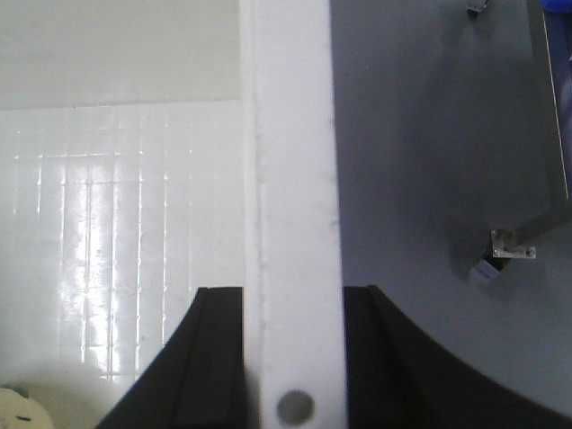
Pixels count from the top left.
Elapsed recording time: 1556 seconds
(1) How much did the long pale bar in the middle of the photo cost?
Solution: Can't tell from the photo.
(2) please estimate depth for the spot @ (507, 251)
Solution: Approximately 105.6 cm
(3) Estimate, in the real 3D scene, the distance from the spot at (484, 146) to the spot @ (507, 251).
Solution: Approximately 31.5 cm
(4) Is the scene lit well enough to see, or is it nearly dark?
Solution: Lit well enough to see.
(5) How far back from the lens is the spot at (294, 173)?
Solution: Approximately 8.3 cm
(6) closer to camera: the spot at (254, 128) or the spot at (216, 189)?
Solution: The spot at (254, 128)
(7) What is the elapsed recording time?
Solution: The elapsed recording time is 1556 seconds.
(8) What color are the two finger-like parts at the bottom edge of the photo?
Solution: Black.
